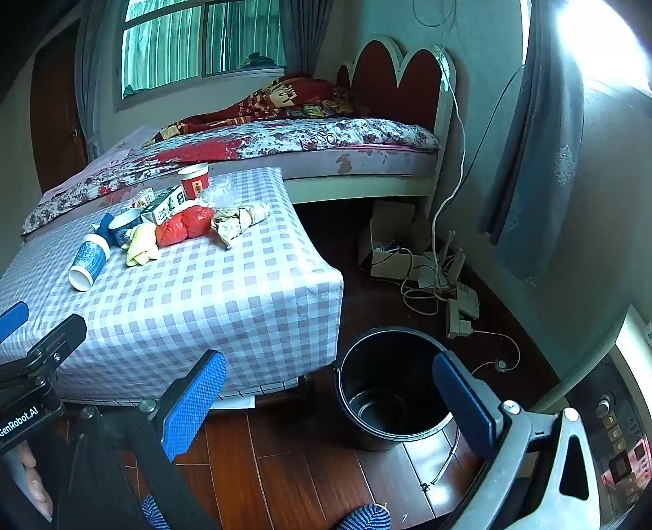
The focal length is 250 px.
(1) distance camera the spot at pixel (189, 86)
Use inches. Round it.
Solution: Approximately 54 inches.
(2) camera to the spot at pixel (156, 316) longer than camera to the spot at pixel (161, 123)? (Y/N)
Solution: N.
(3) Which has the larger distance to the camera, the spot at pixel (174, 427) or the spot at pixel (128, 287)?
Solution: That's the spot at pixel (128, 287).
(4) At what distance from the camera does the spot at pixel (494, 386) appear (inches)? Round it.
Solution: Roughly 24 inches from the viewpoint.
